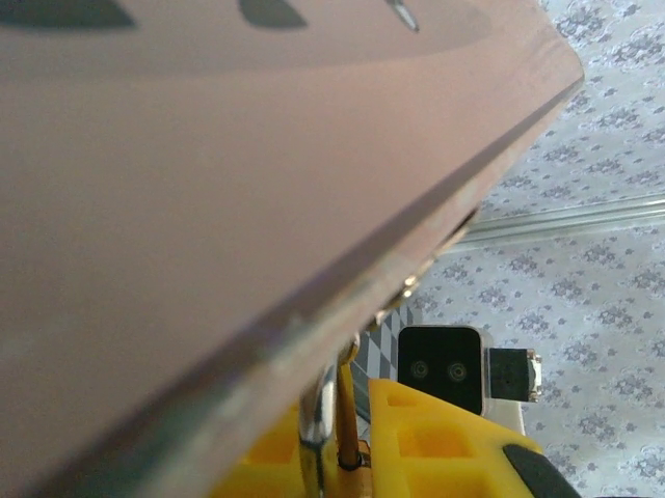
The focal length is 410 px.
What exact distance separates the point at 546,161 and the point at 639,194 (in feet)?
0.724

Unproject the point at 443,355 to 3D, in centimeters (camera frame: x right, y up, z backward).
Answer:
(4.9, -4.6, -17.7)

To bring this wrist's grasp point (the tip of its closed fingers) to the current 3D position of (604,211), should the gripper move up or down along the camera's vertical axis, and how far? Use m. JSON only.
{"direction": "up", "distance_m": 0.100}

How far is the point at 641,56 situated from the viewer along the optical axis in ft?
1.420

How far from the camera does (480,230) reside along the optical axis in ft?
2.487

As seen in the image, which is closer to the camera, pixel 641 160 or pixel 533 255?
pixel 641 160

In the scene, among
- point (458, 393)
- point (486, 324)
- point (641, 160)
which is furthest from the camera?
point (486, 324)

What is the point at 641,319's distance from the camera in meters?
0.641

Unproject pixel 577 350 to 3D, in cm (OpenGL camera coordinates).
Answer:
(40.3, -16.5, -65.9)

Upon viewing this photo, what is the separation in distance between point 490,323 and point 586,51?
1.488 ft

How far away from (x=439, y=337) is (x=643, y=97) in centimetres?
50.0

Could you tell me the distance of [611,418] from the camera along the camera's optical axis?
0.616 meters

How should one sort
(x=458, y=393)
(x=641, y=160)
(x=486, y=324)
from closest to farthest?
(x=458, y=393), (x=641, y=160), (x=486, y=324)

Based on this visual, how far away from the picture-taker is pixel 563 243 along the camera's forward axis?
0.720 m

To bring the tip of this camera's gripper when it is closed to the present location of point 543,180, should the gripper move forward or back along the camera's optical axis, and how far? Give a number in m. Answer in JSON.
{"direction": "forward", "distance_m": 0.548}

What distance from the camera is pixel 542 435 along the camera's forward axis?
2.104 ft

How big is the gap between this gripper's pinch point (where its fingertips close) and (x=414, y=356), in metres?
0.095

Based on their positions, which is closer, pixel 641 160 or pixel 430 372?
pixel 430 372

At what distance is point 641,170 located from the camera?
615 mm

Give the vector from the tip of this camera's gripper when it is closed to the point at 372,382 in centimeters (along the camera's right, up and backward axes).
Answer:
(0.7, 0.6, 0.6)

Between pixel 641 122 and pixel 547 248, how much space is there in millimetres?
262

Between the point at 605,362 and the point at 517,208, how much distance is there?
285 millimetres

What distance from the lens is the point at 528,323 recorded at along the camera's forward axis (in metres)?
0.697

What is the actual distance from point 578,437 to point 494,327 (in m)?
0.203

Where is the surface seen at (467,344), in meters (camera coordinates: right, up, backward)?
(0.058, -0.041, -0.174)

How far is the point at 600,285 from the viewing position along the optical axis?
2.220 feet

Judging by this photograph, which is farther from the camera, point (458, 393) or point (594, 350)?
point (594, 350)
